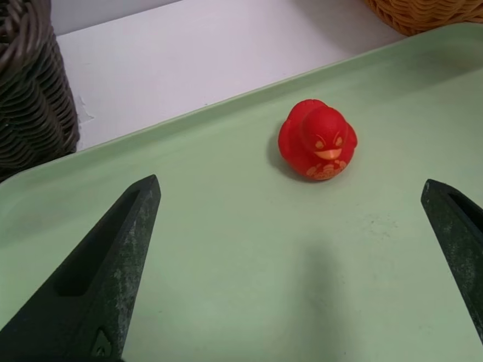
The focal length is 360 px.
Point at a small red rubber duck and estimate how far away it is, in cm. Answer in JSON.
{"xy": [318, 140], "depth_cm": 18.9}
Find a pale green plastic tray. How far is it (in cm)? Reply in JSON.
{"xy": [298, 291], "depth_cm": 18.1}
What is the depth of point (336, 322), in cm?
17.2
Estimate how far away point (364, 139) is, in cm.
23.3
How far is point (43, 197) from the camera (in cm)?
22.2
